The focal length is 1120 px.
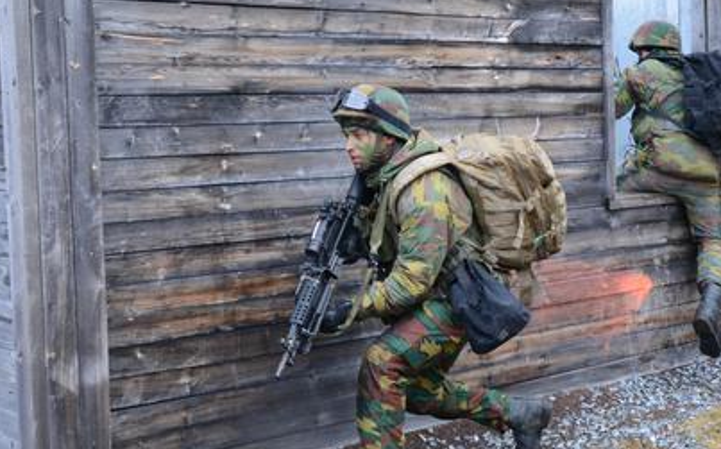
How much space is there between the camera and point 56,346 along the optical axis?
4883 millimetres

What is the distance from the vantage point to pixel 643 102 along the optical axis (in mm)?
7433

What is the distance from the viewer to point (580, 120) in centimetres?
693

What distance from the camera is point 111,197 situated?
507 centimetres

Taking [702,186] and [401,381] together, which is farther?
[702,186]

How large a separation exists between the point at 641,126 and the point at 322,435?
3188 millimetres

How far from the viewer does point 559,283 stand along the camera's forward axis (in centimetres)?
680

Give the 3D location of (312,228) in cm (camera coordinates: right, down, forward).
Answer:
(-23, 2, 558)

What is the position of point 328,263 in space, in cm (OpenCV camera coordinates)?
(-14, 18, 507)

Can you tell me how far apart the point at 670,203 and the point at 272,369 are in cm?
322

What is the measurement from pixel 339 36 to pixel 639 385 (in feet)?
10.2

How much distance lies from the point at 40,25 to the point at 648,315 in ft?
14.3

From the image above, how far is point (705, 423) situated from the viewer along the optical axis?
6.41 m

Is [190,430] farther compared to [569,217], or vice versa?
[569,217]

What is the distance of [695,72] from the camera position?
23.5 feet

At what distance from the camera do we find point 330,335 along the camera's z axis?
5.55 meters

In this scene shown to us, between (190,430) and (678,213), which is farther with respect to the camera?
(678,213)

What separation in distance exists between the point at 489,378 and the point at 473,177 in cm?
191

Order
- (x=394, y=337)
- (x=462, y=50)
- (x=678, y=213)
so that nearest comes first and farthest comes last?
(x=394, y=337) < (x=462, y=50) < (x=678, y=213)

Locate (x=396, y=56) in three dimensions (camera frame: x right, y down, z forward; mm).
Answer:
(196, -900, 5976)

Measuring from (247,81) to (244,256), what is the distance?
2.77 feet

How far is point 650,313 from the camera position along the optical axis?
24.1 feet

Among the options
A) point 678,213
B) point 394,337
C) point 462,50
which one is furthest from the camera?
point 678,213
